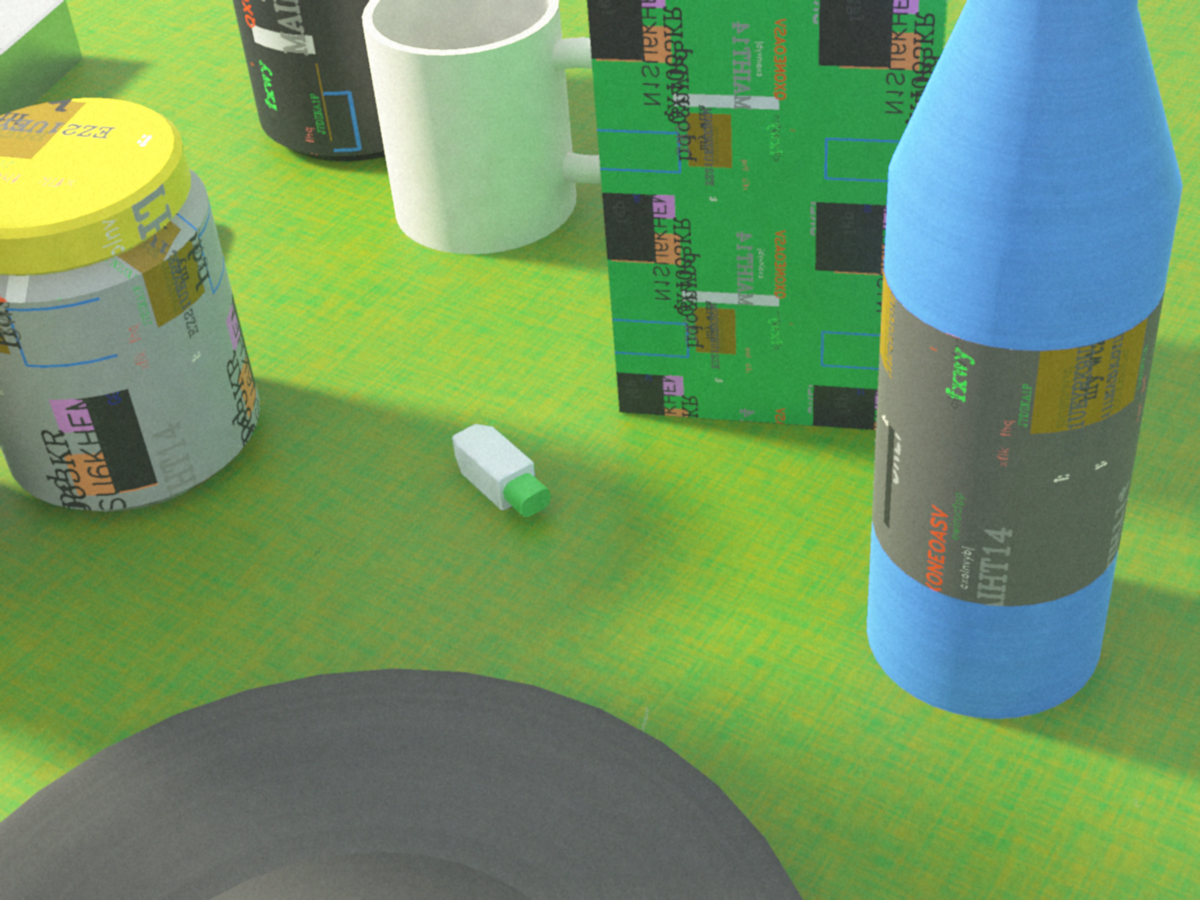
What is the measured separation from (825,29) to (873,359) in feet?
0.343

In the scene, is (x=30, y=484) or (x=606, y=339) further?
(x=606, y=339)

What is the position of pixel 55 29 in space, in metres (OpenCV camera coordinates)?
(-0.227, -0.176, 0.714)

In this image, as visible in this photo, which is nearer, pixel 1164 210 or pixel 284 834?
pixel 1164 210

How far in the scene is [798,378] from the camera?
0.504m

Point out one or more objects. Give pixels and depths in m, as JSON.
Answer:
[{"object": "plug", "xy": [499, 470], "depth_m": 0.491}, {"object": "jar", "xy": [113, 311], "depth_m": 0.459}]

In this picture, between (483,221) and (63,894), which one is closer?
(63,894)

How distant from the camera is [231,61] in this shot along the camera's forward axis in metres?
0.724

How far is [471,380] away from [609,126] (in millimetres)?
115

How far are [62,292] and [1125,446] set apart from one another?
0.272 metres

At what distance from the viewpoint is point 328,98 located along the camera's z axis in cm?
63.0

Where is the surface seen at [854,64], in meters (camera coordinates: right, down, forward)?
(0.065, -0.098, 0.435)

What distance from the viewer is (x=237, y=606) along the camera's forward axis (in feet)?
1.555

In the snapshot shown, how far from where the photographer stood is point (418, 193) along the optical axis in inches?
23.26

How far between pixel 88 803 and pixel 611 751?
12.4 cm

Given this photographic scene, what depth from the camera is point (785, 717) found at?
430 mm

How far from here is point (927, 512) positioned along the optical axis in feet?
1.285

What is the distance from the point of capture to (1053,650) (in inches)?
16.23
